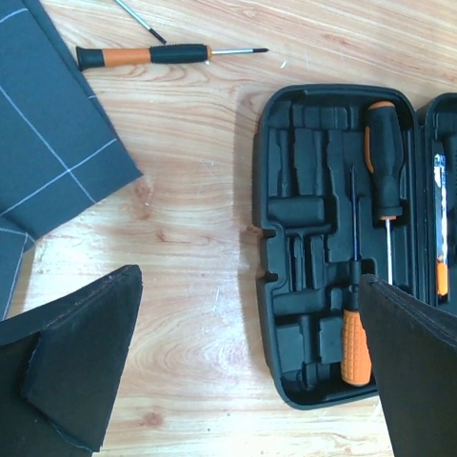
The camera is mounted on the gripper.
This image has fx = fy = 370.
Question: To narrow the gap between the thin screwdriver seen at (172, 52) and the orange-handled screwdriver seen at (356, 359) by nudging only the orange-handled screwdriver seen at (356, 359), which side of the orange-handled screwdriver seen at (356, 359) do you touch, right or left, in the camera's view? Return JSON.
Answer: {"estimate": "right"}

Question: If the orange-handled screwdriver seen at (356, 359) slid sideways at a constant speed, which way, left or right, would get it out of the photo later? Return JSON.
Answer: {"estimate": "left"}

